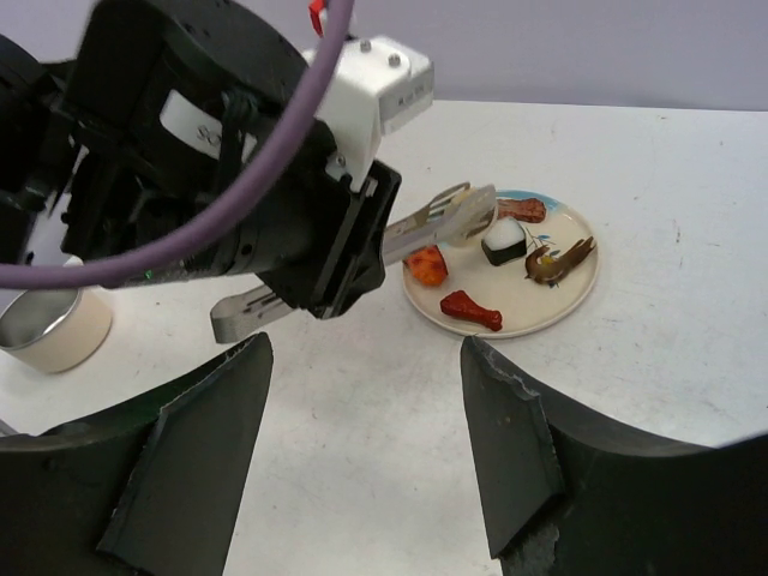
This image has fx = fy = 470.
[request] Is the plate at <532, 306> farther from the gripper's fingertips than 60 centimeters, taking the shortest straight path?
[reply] No.
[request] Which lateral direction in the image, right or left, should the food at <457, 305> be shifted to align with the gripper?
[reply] left
